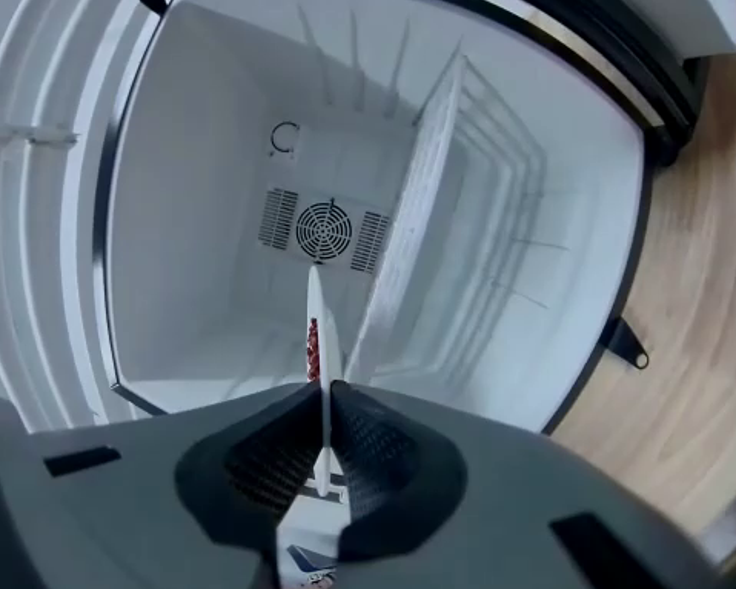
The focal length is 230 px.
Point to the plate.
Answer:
[314,334]

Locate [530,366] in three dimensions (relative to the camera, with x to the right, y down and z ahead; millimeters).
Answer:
(168, 76, 217)

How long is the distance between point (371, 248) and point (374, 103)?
192 millimetres

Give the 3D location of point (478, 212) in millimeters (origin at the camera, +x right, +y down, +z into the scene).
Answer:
(170, -119, 327)

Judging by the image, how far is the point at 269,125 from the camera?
10.34 inches

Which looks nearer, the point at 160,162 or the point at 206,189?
the point at 160,162

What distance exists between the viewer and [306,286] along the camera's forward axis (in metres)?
0.341

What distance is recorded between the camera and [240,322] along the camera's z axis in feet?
1.099

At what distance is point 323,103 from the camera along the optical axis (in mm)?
245

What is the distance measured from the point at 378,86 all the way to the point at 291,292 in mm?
296

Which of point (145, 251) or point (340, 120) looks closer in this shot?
point (145, 251)

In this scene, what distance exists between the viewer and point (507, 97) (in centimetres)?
14.9

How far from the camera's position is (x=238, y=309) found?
0.343m

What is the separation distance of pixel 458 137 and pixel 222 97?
287 mm

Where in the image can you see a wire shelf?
(455,211)

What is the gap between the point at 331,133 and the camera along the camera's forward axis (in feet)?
0.902

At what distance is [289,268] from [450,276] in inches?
9.72

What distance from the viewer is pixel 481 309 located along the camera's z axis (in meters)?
0.321

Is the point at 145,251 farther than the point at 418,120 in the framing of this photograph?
No
